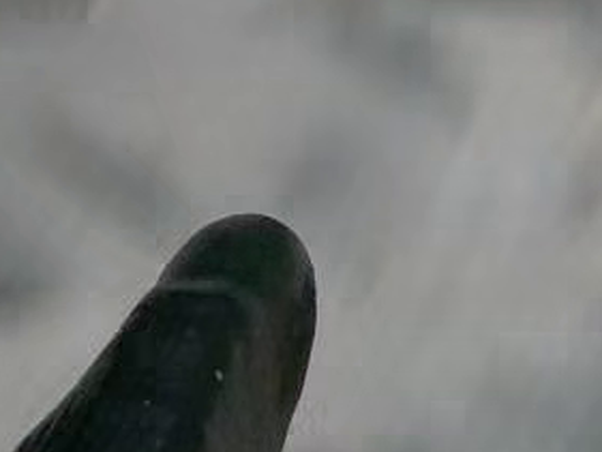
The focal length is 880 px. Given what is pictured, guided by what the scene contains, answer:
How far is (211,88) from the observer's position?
0.854 meters

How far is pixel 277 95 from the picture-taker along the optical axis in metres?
0.846

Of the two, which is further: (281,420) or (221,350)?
(281,420)

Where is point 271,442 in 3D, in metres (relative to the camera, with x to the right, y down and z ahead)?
(-0.003, 0.021, 0.088)

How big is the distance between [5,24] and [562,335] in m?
0.611

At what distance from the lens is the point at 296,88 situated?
2.781ft

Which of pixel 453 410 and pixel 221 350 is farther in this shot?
pixel 453 410

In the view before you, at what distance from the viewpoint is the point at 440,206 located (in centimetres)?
79.0

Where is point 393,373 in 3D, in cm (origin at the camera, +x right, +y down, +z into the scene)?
(7.7, 12.2, 72.0)

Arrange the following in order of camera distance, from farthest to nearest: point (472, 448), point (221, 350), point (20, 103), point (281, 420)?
point (20, 103), point (472, 448), point (281, 420), point (221, 350)

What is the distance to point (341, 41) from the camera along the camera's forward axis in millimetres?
866

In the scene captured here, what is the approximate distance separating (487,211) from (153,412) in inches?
29.25

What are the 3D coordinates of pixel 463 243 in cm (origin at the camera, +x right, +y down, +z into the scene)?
(14.7, 1.6, 77.4)

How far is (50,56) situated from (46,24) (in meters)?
0.037

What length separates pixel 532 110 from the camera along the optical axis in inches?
32.43

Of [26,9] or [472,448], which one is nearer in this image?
[472,448]

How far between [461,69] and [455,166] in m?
0.108

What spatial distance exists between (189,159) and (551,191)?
337 millimetres

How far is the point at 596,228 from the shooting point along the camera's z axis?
2.530ft

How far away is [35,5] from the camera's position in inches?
35.63

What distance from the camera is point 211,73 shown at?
2.823 ft

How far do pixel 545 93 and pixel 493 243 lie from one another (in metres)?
0.171

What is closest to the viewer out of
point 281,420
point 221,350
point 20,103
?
point 221,350
